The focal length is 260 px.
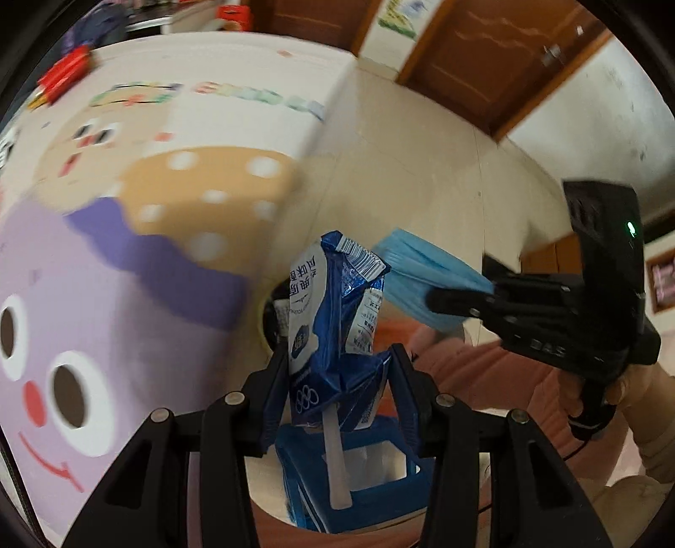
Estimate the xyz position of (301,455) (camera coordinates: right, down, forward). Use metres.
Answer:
(-0.085, 0.416, 0.535)

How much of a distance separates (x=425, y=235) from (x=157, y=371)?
3.255 ft

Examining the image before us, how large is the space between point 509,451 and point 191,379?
0.140 meters

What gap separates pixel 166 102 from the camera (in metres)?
0.146

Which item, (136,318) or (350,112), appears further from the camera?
(350,112)

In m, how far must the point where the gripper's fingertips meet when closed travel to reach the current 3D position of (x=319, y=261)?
0.049

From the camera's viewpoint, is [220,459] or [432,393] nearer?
[220,459]

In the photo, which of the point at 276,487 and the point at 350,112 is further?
the point at 276,487

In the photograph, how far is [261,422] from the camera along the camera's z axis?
7.2cm

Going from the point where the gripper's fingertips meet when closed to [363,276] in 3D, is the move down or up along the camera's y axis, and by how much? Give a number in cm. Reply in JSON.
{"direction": "up", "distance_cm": 3.9}

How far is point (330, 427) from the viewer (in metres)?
0.093

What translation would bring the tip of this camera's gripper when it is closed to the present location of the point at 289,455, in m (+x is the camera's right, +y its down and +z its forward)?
(-0.119, 0.393, 0.420)

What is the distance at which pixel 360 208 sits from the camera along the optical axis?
35.71 inches

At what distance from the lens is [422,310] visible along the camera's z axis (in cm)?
17.2

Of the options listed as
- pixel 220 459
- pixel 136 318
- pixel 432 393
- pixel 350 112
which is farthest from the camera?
pixel 350 112

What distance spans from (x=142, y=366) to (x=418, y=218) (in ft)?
3.342

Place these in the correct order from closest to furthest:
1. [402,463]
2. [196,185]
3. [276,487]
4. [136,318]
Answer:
[136,318], [196,185], [276,487], [402,463]

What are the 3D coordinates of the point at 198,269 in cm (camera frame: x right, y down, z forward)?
(-7.4, -0.9, 12.7)

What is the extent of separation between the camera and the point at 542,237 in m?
1.290

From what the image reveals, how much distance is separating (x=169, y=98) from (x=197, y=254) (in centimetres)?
16.4

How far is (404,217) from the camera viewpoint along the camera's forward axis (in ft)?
3.130

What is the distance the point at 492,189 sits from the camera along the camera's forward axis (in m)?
1.217

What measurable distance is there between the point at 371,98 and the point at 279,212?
1.421 m

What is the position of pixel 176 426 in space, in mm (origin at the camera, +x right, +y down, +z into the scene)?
(-53, 47, 65)

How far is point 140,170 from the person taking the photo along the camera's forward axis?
0.128m

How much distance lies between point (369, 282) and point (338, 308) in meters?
0.019

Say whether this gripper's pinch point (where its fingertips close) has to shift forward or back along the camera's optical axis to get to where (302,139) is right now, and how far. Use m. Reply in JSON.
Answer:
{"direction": "forward", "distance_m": 0.035}
